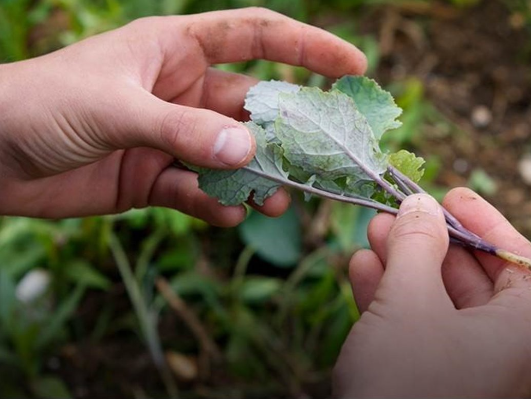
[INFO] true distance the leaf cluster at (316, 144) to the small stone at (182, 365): 263 millimeters
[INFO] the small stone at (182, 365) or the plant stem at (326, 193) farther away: The small stone
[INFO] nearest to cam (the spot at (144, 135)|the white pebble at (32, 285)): The spot at (144, 135)
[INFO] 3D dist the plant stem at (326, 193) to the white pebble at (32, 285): 287 millimeters
